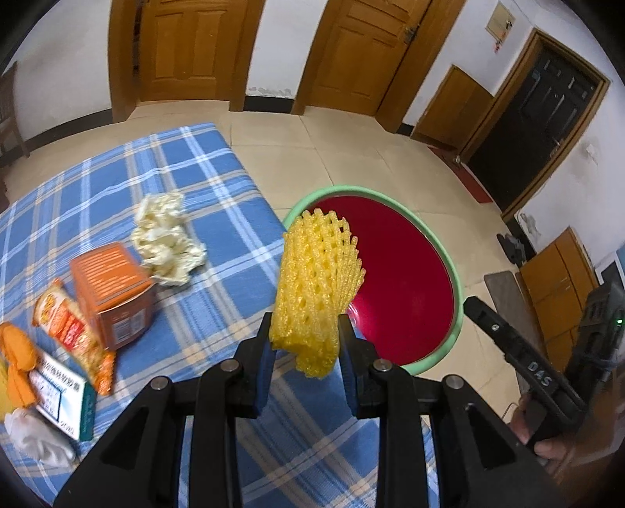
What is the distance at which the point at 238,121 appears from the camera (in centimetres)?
132.2

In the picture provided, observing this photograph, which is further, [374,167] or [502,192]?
[502,192]

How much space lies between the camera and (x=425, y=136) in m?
1.955

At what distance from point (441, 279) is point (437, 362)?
132 millimetres

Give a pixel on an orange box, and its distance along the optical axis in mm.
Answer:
(113, 293), 99 mm

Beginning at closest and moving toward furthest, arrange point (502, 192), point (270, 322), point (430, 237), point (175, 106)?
1. point (270, 322)
2. point (430, 237)
3. point (175, 106)
4. point (502, 192)

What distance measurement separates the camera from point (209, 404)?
0.180ft

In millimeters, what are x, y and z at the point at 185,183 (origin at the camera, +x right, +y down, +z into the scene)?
(-130, -78, 219)

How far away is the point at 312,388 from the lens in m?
0.150

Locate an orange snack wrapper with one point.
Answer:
[74,336]

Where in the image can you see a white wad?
[35,438]

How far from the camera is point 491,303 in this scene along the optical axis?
1.043 meters

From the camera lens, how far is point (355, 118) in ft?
5.916

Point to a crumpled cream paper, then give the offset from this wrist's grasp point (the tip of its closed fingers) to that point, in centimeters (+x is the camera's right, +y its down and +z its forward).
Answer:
[166,238], offset (-9.6, -4.8, 1.0)

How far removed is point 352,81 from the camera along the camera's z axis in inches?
62.21

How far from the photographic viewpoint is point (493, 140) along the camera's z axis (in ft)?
5.780

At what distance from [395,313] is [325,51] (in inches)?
73.07

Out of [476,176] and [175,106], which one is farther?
[476,176]

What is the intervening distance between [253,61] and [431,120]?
1636mm

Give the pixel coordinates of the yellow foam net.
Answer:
(316, 281)

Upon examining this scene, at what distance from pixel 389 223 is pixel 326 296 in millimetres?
270

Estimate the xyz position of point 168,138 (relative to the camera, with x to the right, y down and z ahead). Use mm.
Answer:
(-191, -162, 255)
